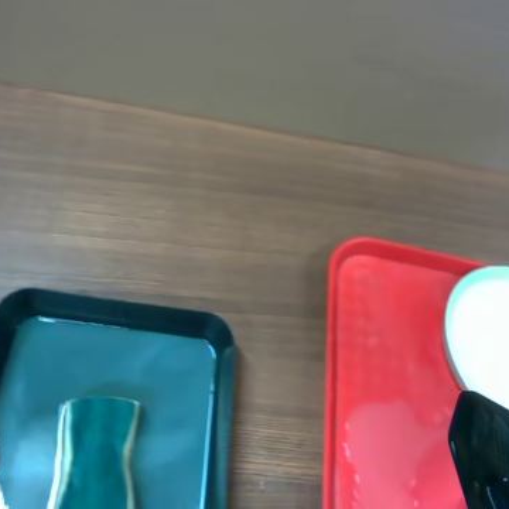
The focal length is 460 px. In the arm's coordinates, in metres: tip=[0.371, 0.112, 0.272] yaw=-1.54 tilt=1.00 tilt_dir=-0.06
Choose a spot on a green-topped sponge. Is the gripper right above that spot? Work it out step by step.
Green-topped sponge: at (98, 419)
Spot straight below the gripper: (161, 497)
Offset right in the picture ≈ -0.050 m
Offset up in the picture ≈ 0.048 m
Picture right, in the arm's axes = (cos(yaw), sin(yaw)) = (cos(-1.54), sin(-1.54)) = (0.031, -1.000)
Picture up, in the arm's axes = (-sin(yaw), cos(yaw)) = (1.000, 0.031)
Move = offset right × picture right + offset up × picture up = -0.050 × (0.031, -1.000) + 0.048 × (1.000, 0.031) = (0.046, 0.051) m
New position = tip + move = (0.371, 0.112) + (0.046, 0.051) = (0.417, 0.163) m
Distance to move = √(0.046² + 0.051²) = 0.069 m
Lined up (within 0.02 m)? 0.069 ≥ 0.02, so no
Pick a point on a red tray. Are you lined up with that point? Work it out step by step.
Red tray: at (393, 389)
Spot straight below the gripper: (161, 497)
Offset right in the picture ≈ 0.199 m
Offset up in the picture ≈ 0.090 m
Picture right, in the arm's axes = (cos(yaw), sin(yaw)) = (cos(-1.54), sin(-1.54)) = (0.031, -1.000)
Picture up, in the arm's axes = (-sin(yaw), cos(yaw)) = (1.000, 0.031)
Move = offset right × picture right + offset up × picture up = 0.199 × (0.031, -1.000) + 0.090 × (1.000, 0.031) = (0.096, -0.196) m
New position = tip + move = (0.371, 0.112) + (0.096, -0.196) = (0.467, -0.084) m
Distance to move = √(0.096² + (-0.196)²) = 0.218 m
Lined up (within 0.02 m)? 0.218 ≥ 0.02, so no
